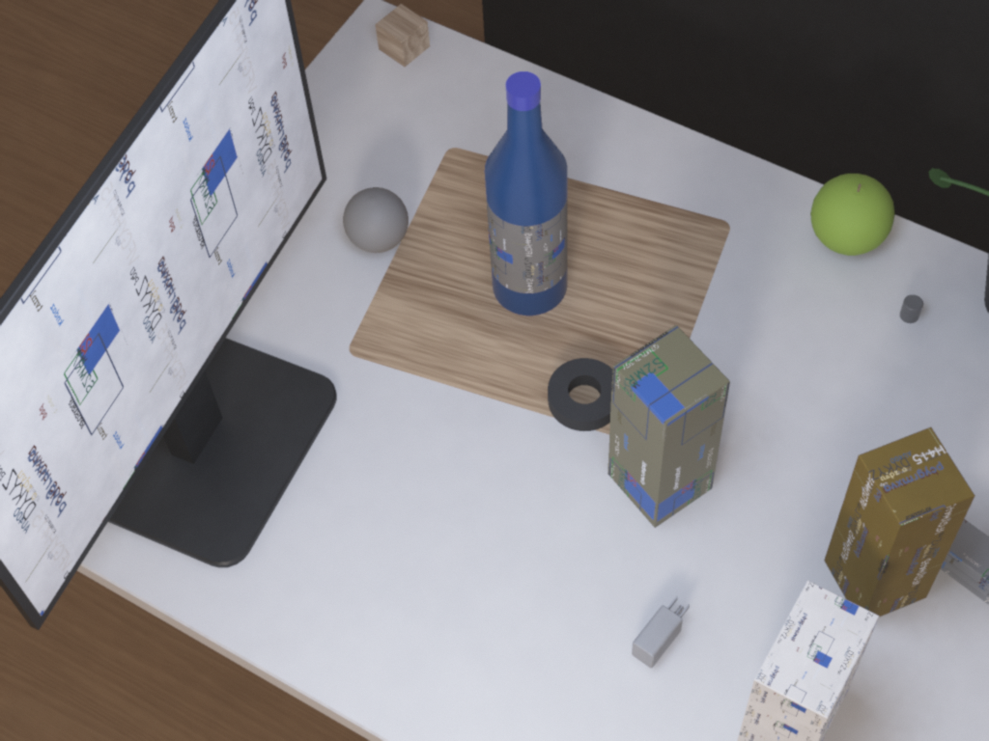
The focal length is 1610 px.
- how far between the monitor seen at (x=160, y=318) and the cylinder seen at (x=911, y=309)
Use metres. Return JSON.
- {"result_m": 0.72}
- In this photo, does the block seen at (x=403, y=35) lie less than 0.7 m from the point the shot was taken from? Return JSON.
- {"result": false}
- Which would the camera see as farther away: the monitor seen at (x=160, y=318) or the cylinder seen at (x=911, y=309)? Return JSON.
- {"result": "cylinder"}
- How far away does the point at (x=879, y=176) sit from the point where this was shot (metres)? Return JSON.
- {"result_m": 2.01}
- Give the depth of the point at (x=866, y=537) relative to the camera. Use metres. Return JSON.
- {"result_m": 1.33}
- Compared with the point at (x=11, y=41), is the point at (x=226, y=248) farther from the camera? Return JSON.
- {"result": false}
